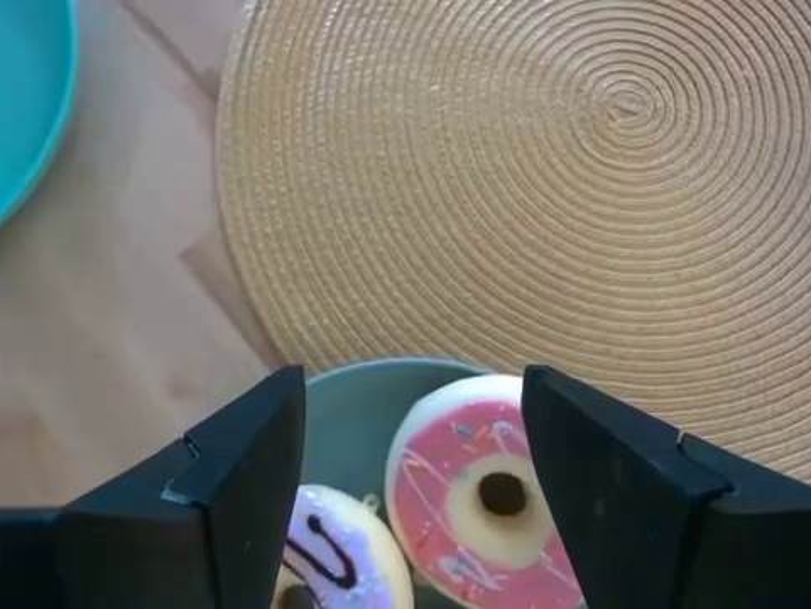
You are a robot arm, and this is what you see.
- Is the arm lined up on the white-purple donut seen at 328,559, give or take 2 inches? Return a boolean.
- False
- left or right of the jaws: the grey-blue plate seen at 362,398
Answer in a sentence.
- From the hand's current position, the grey-blue plate seen at 362,398 is to the left.
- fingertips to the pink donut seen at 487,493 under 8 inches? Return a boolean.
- True
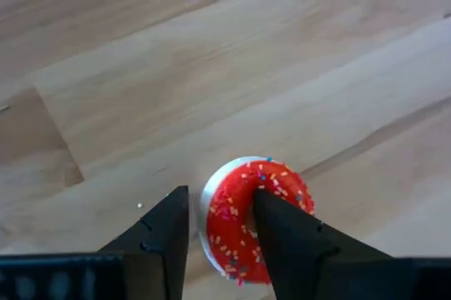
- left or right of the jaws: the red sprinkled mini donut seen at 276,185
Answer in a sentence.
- From the hand's current position, the red sprinkled mini donut seen at 276,185 is to the right.
